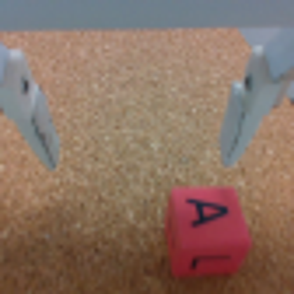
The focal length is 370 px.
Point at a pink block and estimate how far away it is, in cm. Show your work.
Position in the image: (208, 232)
Endpoints: (208, 190), (208, 271)
Size in the image = 271 − 190 = 81 px
True size ≈ 4.2 cm
Distance from the camera = focal length × true size / size in the image = 370 × 4.2 / 81 = 19.2 cm
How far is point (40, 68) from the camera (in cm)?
31.5
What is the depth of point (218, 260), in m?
0.193
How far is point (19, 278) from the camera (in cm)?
19.3
